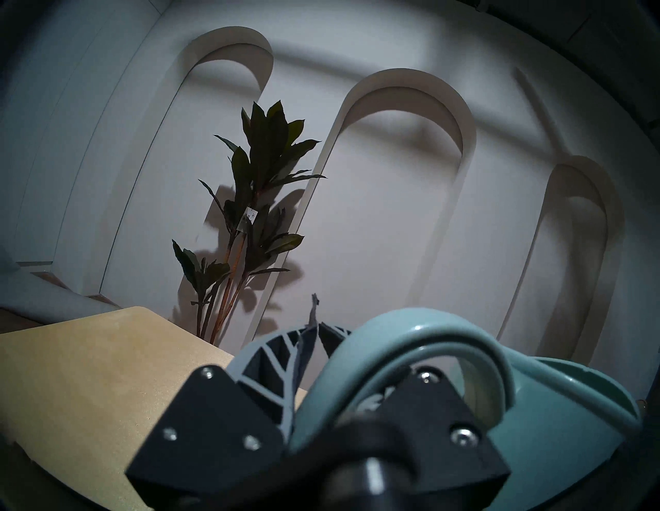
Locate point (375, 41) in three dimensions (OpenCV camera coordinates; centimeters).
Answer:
(31.7, -133.3, 138.7)

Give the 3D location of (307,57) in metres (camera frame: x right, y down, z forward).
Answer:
(-0.105, -1.218, 1.421)

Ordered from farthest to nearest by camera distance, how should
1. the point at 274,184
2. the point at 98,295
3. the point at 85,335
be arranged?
the point at 98,295 > the point at 274,184 > the point at 85,335

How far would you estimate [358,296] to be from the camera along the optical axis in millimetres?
1544

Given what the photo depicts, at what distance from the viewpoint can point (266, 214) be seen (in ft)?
4.30

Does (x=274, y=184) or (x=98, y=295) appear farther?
(x=98, y=295)

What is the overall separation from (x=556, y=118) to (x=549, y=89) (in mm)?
221

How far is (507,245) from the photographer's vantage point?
1282 millimetres

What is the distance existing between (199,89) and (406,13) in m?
1.56

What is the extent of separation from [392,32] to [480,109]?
74.3cm

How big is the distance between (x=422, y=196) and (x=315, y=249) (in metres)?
0.74

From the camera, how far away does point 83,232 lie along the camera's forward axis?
153.6 cm

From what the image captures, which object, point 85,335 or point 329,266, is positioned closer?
point 85,335

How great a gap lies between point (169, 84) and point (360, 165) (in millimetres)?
1542

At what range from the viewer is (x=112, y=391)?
0.780ft

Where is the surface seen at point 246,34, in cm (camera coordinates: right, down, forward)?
(-56.3, -158.0, 155.5)

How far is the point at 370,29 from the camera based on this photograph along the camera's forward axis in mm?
1393

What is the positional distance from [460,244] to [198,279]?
135.3cm

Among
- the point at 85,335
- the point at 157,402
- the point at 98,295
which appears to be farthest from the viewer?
the point at 98,295

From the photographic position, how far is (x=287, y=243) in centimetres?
130.6

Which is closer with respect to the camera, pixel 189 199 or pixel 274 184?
pixel 274 184

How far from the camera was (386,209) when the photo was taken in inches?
60.81

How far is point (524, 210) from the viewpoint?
1.28 m
